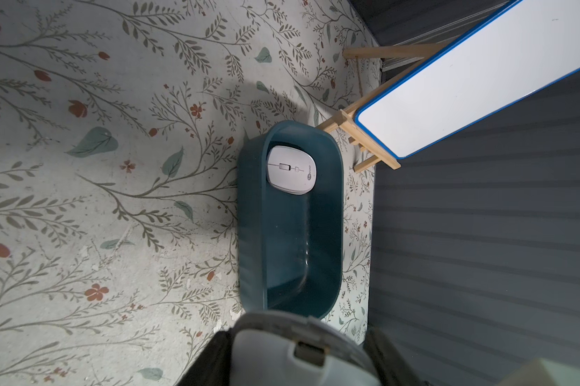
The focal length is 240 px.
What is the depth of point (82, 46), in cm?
18.1
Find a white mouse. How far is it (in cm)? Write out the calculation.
Position in the image: (290, 164)
Endpoints: (284, 191), (298, 149)
Apparent span = sqrt((298 - 284)**2 + (191 - 149)**2) = 44 px
True span ~ 5.6 cm
Depth = focal length * true span / apparent span = 240 * 5.6 / 44 = 30.5 cm
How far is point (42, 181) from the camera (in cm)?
16.8
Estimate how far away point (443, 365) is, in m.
0.553
